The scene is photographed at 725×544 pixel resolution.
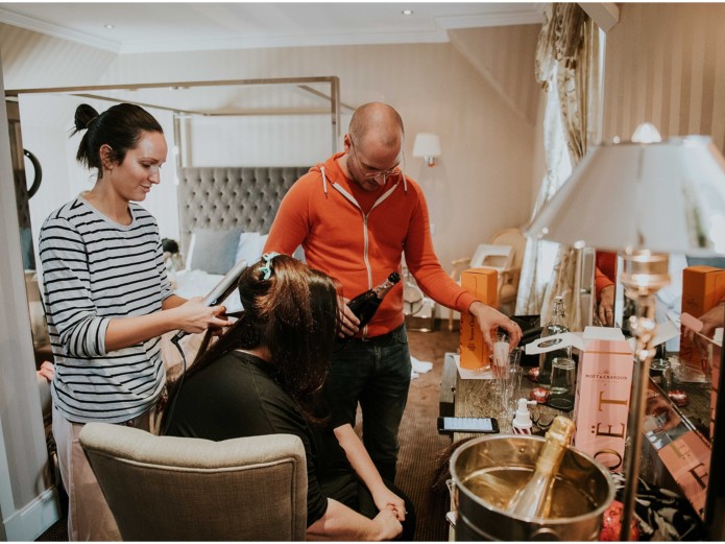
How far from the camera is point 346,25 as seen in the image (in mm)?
4382

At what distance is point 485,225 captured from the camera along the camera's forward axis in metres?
4.82

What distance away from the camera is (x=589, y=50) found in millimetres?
2653

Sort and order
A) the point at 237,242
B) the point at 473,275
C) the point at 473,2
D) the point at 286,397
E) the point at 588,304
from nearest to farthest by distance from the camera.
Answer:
the point at 286,397, the point at 473,275, the point at 588,304, the point at 473,2, the point at 237,242

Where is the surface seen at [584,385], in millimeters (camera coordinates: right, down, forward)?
(458, 234, 1115)

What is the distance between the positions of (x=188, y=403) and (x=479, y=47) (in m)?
3.98

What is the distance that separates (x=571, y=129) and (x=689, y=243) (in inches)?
102

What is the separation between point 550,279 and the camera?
3.50 meters

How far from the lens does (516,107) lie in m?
4.47

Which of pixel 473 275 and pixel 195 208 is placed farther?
pixel 195 208

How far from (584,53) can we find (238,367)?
2.49m

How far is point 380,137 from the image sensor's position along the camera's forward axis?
156cm

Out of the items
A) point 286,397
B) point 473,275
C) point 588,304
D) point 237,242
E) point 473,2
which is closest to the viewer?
point 286,397

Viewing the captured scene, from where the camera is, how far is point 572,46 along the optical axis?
276cm

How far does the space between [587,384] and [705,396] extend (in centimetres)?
21

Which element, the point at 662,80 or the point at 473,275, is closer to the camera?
the point at 662,80

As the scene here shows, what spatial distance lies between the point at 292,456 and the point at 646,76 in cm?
131

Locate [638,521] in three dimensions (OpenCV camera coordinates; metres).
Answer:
(0.46, 0.41, 0.90)

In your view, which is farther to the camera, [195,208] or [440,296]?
[195,208]

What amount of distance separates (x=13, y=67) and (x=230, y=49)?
5.71ft

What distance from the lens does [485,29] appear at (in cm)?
419

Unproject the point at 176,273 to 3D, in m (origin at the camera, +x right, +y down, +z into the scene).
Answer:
(-1.44, 0.01, 4.15)

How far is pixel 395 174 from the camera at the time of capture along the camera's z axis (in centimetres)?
178
